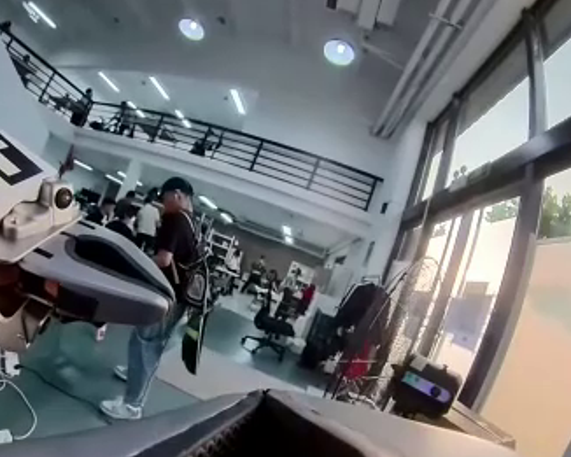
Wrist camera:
Q1. For this image, determine the depth of point (63, 426). Measure in meters.
A1. About 0.93 metres.

Q2. I'm wondering how far point (461, 224) is from point (482, 202). Measure in meters.
A2. About 0.34 metres.

Q3. Which one is closer up, point (482, 202) or point (316, 41)?
A3. Point (482, 202).

Q4. Measure point (249, 77) to point (330, 340), straight line. Measure in meters.
A4. About 4.98 metres.

Q5. Please compare point (249, 77) and point (461, 224) and say which is nearer to the camera.
A5. Point (461, 224).

Q6. Where along the depth axis is point (330, 340), counting from the camera in meters?
A6. About 3.19 metres.

